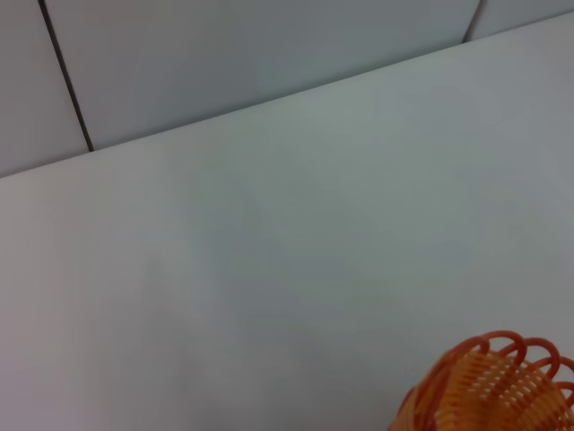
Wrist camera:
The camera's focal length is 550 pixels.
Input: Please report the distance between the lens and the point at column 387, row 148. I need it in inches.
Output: 18.4
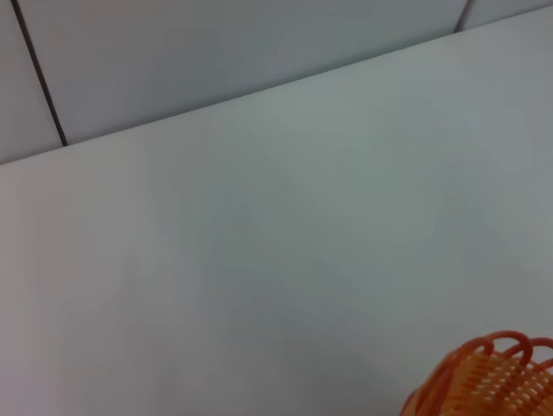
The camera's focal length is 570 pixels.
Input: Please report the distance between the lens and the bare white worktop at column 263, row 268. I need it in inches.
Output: 15.7
